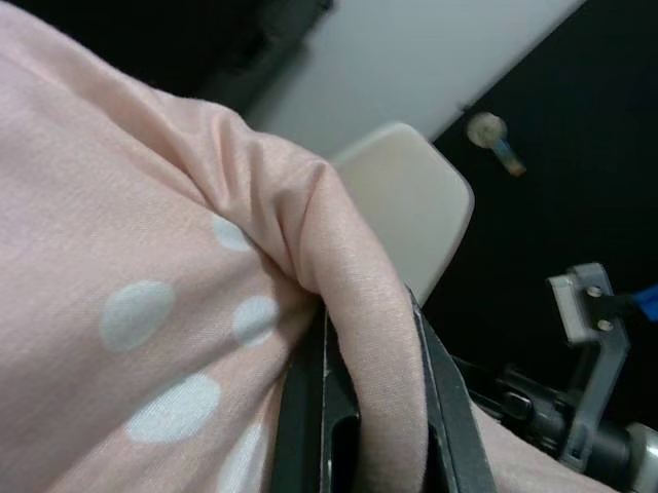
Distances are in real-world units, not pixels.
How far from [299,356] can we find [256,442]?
0.02 metres

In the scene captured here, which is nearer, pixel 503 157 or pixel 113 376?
pixel 113 376

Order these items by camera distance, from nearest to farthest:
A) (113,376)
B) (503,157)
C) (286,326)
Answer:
(113,376) → (286,326) → (503,157)

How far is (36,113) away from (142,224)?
0.087ft

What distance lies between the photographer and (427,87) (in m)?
0.96

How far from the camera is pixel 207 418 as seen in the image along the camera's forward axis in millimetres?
73

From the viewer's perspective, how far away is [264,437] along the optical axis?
0.245ft

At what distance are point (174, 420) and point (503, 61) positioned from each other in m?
1.02

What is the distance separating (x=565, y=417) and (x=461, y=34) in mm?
916

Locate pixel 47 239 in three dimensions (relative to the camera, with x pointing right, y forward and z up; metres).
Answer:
(-0.045, 0.065, 0.001)

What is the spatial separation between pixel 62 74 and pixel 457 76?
97.5 cm

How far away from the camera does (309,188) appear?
0.304 ft

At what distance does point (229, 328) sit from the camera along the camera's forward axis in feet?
0.27

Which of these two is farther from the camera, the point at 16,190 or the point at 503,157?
the point at 503,157

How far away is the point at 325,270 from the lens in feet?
0.26

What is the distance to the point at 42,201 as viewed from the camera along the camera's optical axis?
6.8 cm

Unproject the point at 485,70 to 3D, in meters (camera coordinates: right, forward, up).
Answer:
(0.339, 0.924, 0.385)

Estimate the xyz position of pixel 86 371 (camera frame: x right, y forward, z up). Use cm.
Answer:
(-3.7, 6.3, -1.9)

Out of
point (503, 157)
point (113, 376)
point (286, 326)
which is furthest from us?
point (503, 157)

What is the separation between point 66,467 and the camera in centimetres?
6.2

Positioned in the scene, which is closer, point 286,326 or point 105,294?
point 105,294

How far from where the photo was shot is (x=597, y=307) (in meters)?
0.21
